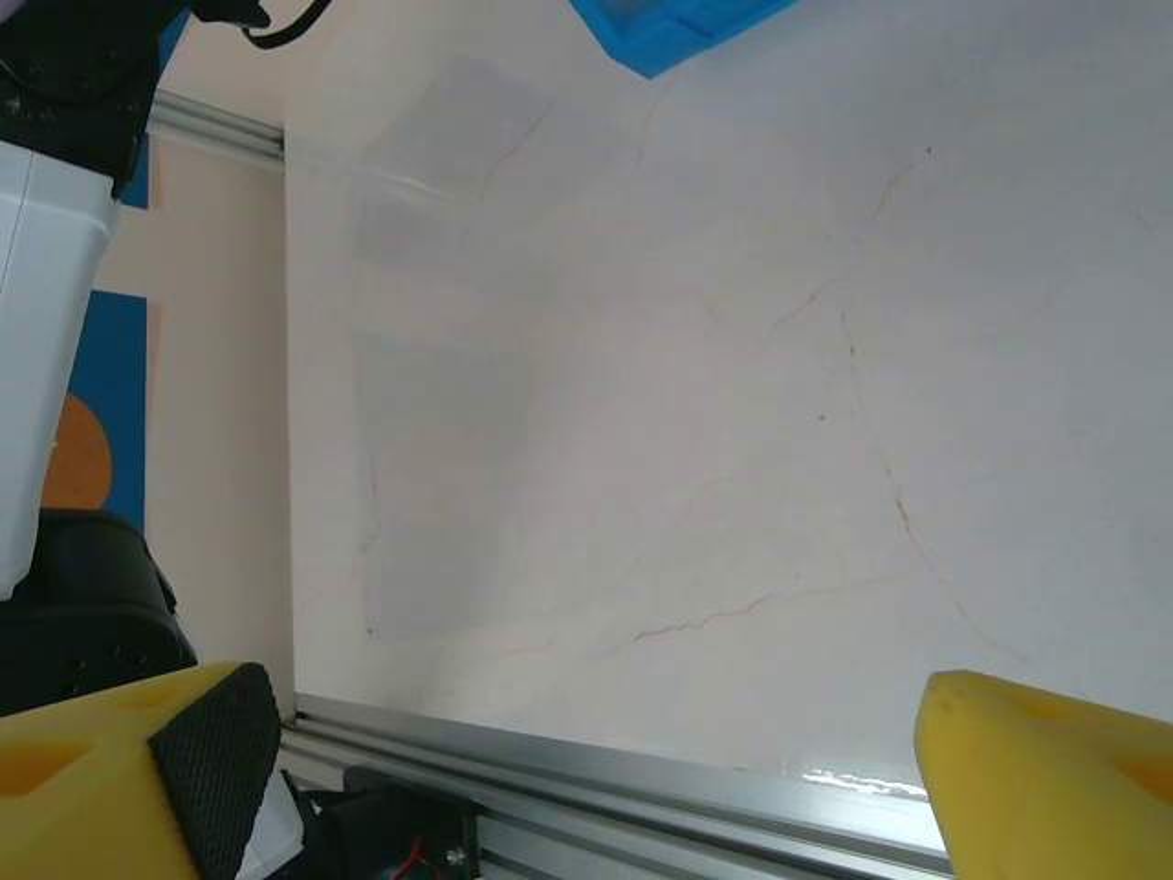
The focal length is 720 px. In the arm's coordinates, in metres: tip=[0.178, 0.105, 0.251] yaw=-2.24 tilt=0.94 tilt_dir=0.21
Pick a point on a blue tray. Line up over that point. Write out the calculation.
Blue tray: at (649, 35)
Spot straight below the gripper: (1073, 570)
Offset right in the image ≈ -0.157 m
Offset up in the image ≈ 0.255 m
Image right, in the arm's axes = (cos(yaw), sin(yaw)) = (cos(-2.24), sin(-2.24)) = (-0.620, -0.784)
Image up, in the arm's axes = (-sin(yaw), cos(yaw)) = (0.784, -0.620)
Move = offset right · image right + offset up · image up = -0.157 · (-0.620, -0.784) + 0.255 · (0.784, -0.620) = (0.297, -0.035) m
Goal = tip + move = (0.178, 0.105) + (0.297, -0.035) = (0.475, 0.070) m
Distance to move = √(0.297² + (-0.035)²) = 0.299 m
Lined up already (within 0.02 m)? 0.299 ≥ 0.02, so no
